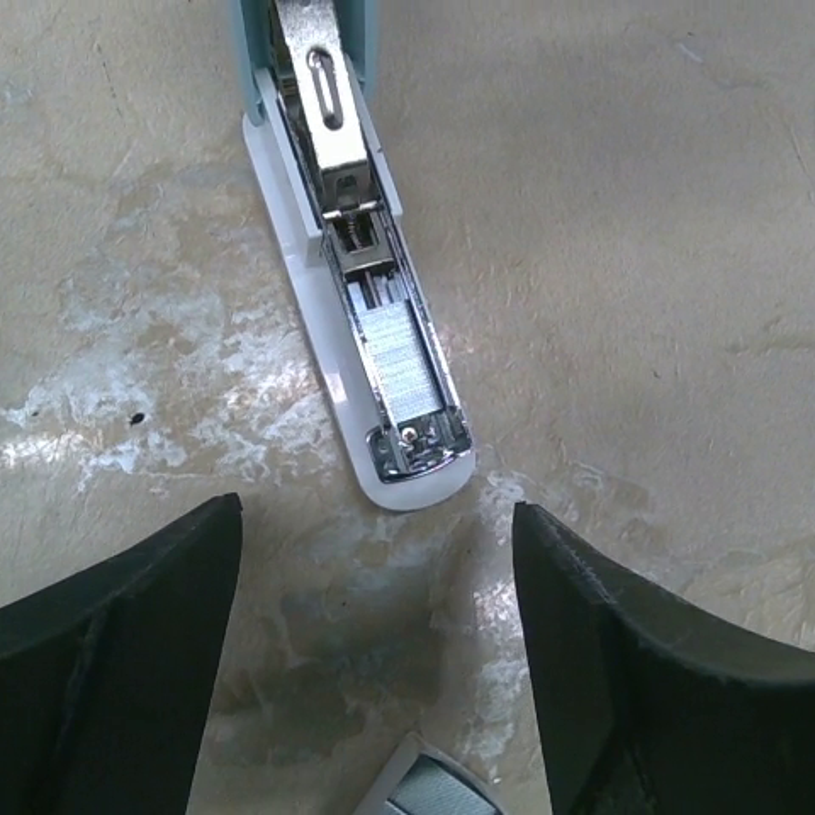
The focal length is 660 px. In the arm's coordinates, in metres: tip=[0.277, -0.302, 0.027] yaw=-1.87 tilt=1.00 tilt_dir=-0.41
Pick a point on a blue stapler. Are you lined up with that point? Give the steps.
Blue stapler: at (304, 51)
Spot straight below the gripper: (367, 521)
Gap right in the picture ≈ -0.019 m
Gap up in the picture ≈ 0.091 m
Picture right, in the arm's axes = (cos(yaw), sin(yaw)) = (cos(-1.87), sin(-1.87)) = (-0.295, -0.956)
Picture up, in the arm's axes = (-sin(yaw), cos(yaw)) = (0.956, -0.295)
Move = gap right × picture right + gap up × picture up = -0.019 × (-0.295, -0.956) + 0.091 × (0.956, -0.295) = (0.093, -0.009) m
New position = tip + move = (0.277, -0.302) + (0.093, -0.009) = (0.370, -0.311) m
Distance to move = √(0.093² + (-0.009)²) = 0.093 m
Lined up (within 0.02 m)? 0.093 ≥ 0.02, so no
